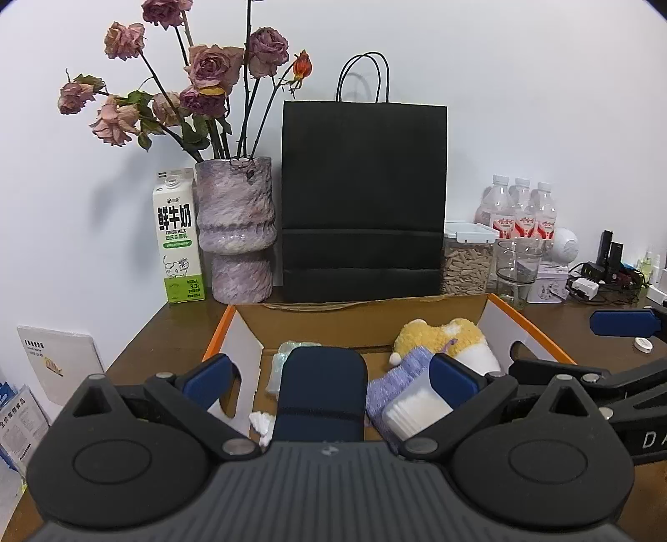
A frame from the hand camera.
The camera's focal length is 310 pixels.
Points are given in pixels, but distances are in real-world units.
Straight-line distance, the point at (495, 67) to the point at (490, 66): 1.3 centimetres.
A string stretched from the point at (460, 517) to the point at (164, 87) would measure 69.0 centimetres.
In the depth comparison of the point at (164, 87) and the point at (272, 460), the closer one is the point at (272, 460).
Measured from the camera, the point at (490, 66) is 46.0 centimetres away.
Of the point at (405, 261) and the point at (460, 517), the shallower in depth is the point at (460, 517).
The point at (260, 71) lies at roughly 33.2 centimetres from the camera.
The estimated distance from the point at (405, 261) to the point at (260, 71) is 35.5 centimetres.
